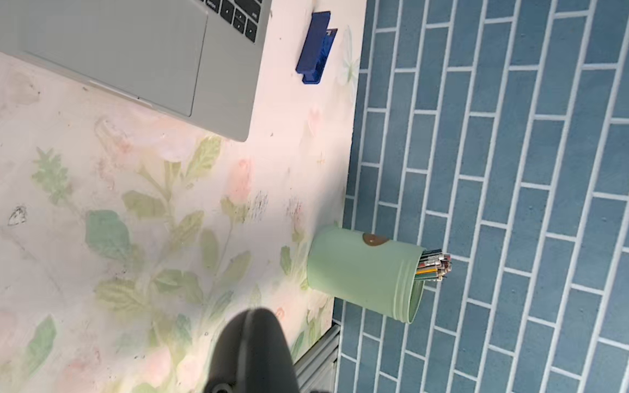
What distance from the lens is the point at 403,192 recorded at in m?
0.68

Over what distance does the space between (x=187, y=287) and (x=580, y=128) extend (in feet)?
1.85

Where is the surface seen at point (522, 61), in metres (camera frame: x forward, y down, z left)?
(0.583, -0.185, -0.296)

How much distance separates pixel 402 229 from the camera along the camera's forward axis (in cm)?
69.3

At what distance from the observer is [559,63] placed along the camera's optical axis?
0.57 m

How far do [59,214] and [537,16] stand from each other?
642mm

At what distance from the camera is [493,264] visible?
639mm

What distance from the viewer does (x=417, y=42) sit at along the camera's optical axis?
63.7cm

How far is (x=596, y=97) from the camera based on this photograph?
0.56 metres

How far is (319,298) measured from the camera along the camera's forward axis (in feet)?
2.18

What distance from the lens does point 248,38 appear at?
360mm

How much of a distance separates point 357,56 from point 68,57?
0.49m

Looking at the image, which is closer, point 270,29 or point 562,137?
point 270,29

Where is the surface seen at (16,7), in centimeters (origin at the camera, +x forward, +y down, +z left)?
(17.7, -9.7, 16.3)

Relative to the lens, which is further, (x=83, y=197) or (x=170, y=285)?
(x=170, y=285)

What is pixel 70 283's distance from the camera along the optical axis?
237 millimetres

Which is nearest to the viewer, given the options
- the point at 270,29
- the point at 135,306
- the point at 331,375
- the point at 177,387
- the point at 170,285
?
the point at 135,306

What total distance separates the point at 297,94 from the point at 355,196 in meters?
0.29

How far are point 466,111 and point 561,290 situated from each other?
284 mm

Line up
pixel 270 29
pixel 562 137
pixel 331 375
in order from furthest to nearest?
pixel 331 375
pixel 562 137
pixel 270 29

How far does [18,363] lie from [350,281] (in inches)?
16.65

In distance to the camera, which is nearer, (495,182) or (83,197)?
(83,197)

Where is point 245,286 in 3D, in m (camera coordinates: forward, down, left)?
(0.437, 0.102, 0.087)
